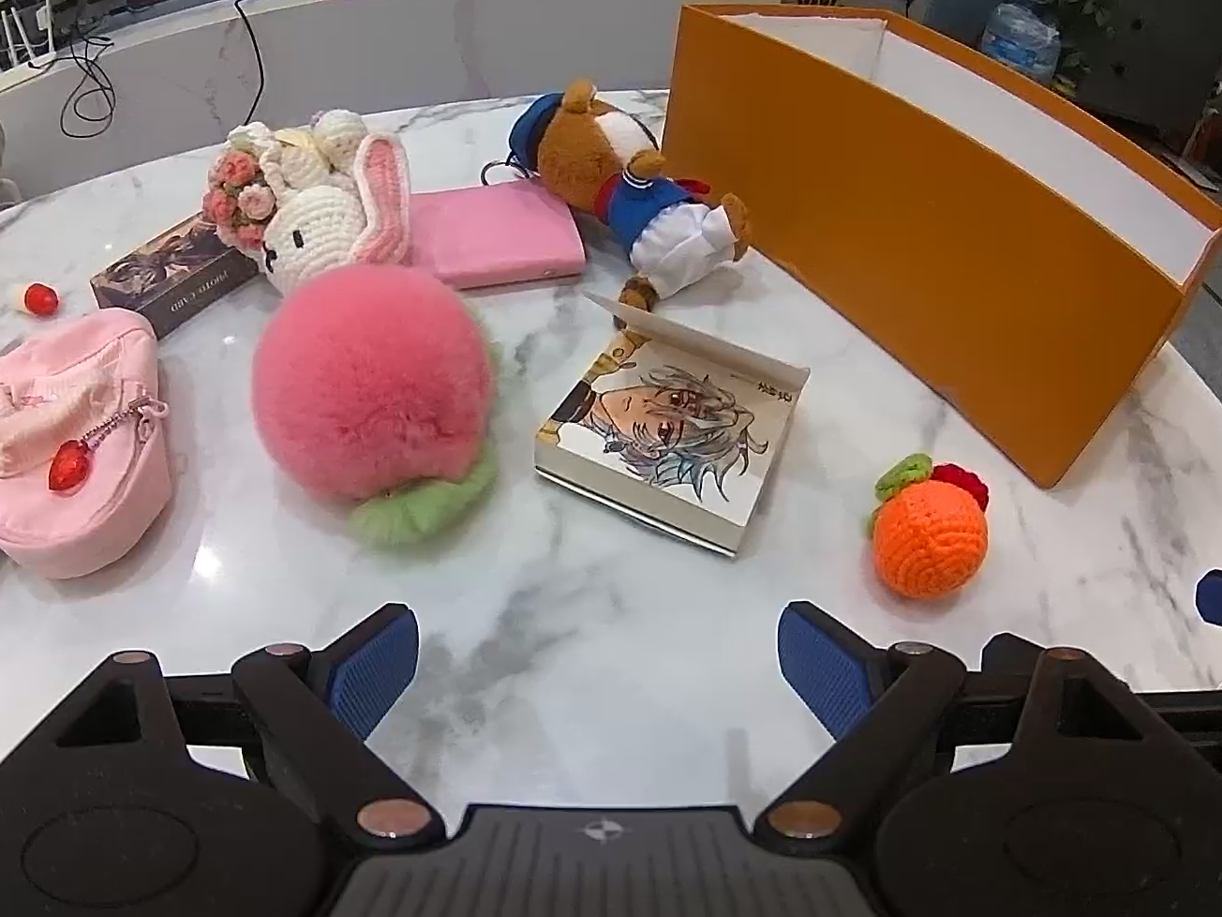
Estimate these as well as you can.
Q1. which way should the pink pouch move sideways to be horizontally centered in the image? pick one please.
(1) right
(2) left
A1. (1)

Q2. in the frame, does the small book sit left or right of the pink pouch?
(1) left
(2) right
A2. (2)

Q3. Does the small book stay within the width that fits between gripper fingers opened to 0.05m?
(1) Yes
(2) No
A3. (2)

